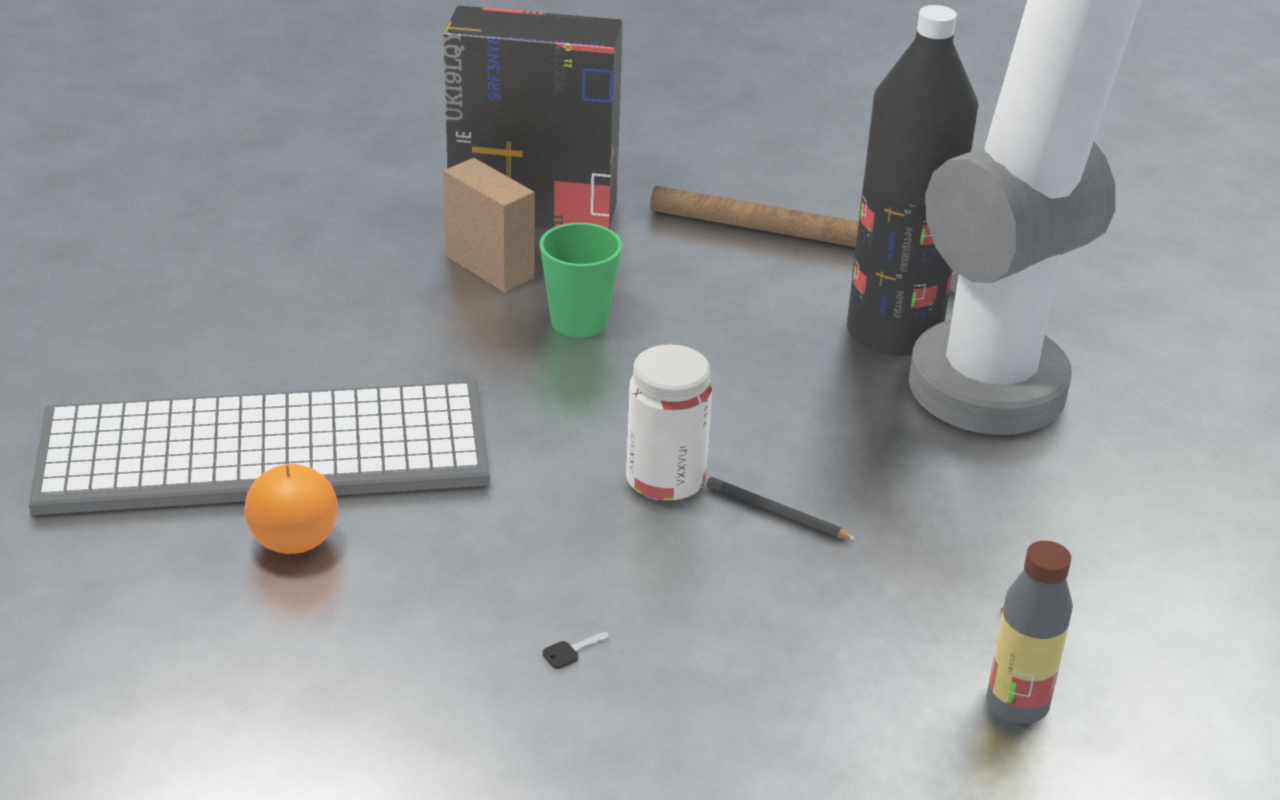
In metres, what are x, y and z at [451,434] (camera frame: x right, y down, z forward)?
(-0.155, 0.028, 1.575)

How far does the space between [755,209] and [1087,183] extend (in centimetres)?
41.4

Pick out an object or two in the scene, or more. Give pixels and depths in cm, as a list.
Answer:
- key (568, 651): 139.0 cm
- pencil (777, 508): 152.3 cm

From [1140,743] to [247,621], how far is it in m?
0.65

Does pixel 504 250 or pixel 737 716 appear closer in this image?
pixel 737 716

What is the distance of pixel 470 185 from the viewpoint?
1.75 m

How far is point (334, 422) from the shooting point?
1.58 meters

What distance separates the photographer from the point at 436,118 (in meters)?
2.04

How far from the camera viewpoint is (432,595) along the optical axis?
1.44 m

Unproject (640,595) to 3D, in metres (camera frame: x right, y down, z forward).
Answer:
(0.000, 0.147, 1.446)

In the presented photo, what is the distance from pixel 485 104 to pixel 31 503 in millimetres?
576

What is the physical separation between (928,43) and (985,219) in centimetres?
16.0

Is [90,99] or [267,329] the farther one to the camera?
[90,99]

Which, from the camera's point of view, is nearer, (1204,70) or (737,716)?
(737,716)

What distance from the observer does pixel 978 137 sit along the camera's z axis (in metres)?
2.05

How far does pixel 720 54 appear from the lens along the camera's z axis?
219.2cm

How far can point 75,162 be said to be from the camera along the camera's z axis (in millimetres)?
1941

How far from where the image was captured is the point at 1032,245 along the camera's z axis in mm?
1514
